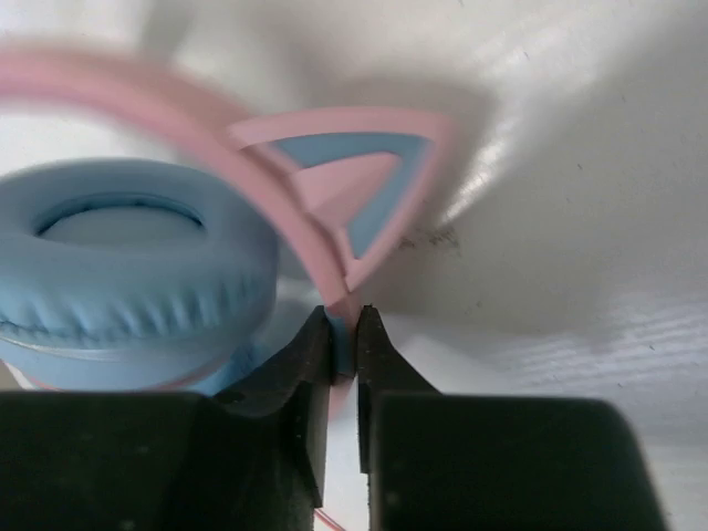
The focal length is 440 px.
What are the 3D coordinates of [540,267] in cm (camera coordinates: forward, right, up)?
(11.7, 4.8, -0.1)

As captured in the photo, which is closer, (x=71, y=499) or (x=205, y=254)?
(x=71, y=499)

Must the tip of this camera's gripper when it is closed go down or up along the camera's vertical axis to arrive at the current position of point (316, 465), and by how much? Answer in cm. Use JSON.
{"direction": "down", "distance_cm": 1.8}

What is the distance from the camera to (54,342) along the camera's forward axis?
0.331ft

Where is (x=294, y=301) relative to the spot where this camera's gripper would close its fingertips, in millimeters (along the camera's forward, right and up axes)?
(22, -21, 4)

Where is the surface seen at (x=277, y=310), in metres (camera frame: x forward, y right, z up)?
(0.178, -0.036, -0.020)

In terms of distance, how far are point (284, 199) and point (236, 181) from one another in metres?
0.01

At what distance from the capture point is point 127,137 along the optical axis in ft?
0.62

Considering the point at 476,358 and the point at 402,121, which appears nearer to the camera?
the point at 402,121

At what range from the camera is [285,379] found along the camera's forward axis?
0.277ft

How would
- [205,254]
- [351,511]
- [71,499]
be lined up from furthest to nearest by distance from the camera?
1. [351,511]
2. [205,254]
3. [71,499]

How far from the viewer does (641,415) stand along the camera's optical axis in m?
0.12

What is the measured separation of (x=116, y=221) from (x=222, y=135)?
0.06 meters

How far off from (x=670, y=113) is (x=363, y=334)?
0.09 meters

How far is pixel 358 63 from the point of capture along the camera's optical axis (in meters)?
0.12

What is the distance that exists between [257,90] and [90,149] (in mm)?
119

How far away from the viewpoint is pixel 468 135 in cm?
11.4

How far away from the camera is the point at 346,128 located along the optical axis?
0.10 metres

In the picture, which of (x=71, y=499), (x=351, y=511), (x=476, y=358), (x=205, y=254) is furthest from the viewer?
(x=351, y=511)

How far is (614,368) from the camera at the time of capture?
0.384 feet

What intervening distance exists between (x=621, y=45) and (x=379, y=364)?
0.276 feet

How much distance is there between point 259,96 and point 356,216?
6.5 centimetres

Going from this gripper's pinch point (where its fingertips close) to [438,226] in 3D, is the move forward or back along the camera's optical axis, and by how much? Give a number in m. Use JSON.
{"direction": "back", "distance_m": 0.021}

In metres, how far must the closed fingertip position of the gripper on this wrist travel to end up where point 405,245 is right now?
0.03

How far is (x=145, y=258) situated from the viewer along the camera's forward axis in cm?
11.4

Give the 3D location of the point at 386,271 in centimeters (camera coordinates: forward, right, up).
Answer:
(14.5, 0.8, -0.3)

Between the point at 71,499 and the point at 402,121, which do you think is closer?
the point at 71,499
